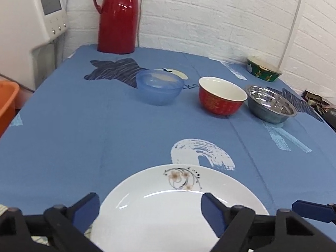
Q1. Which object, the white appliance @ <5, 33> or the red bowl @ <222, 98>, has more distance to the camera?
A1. white appliance

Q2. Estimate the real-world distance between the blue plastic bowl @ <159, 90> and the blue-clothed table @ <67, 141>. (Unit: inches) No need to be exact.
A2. 7

